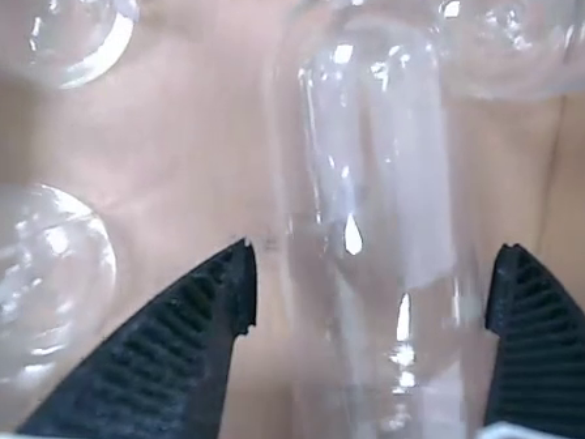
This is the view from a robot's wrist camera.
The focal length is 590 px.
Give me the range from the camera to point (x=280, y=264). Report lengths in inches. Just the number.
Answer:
5.7
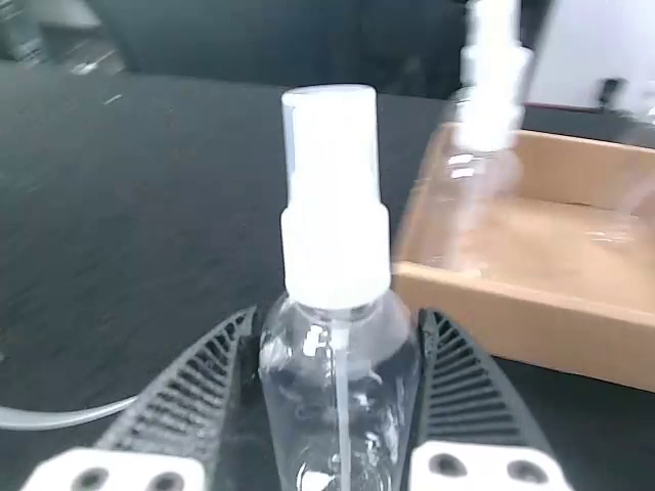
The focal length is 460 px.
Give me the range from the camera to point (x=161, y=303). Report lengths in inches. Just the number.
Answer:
11.4
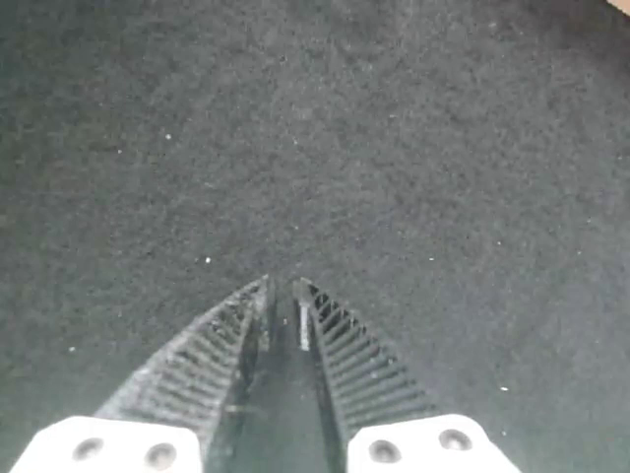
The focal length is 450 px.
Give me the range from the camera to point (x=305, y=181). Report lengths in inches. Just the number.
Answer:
5.6
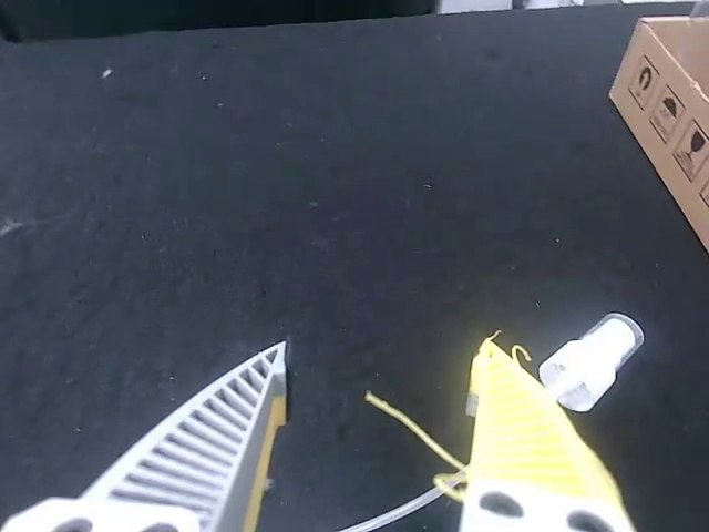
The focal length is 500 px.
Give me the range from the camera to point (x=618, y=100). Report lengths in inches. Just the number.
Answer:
14.0
